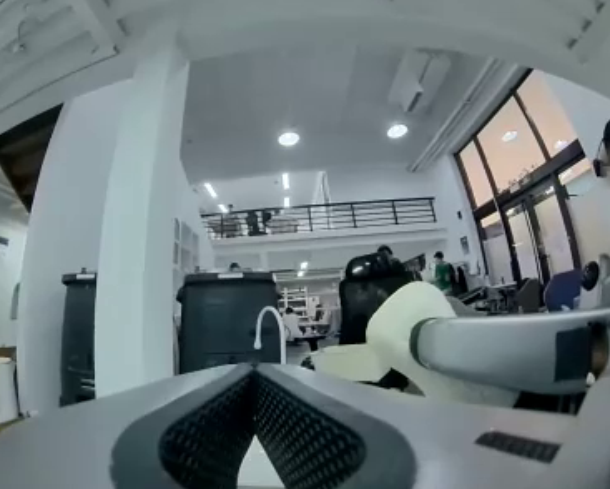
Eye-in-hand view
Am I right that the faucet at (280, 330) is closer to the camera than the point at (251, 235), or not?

yes

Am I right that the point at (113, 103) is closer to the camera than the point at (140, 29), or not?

no

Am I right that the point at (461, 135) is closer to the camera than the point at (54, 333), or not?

no

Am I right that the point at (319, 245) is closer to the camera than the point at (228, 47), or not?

no

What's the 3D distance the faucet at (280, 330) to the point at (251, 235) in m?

5.6m

